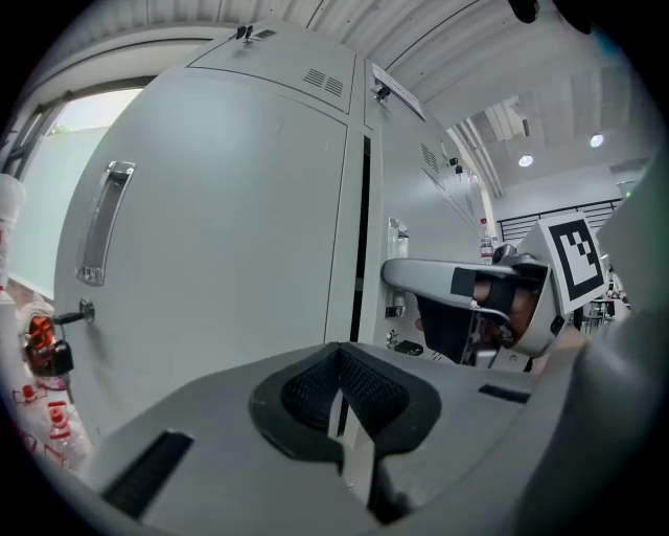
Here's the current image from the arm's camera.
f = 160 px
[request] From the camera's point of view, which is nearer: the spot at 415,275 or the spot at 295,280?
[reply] The spot at 415,275
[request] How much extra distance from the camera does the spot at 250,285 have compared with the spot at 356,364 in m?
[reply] Roughly 0.035 meters
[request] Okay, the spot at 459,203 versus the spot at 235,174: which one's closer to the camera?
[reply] The spot at 235,174
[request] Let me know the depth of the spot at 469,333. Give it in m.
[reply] Roughly 0.120 meters
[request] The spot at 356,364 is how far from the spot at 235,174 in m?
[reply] Roughly 0.174 meters
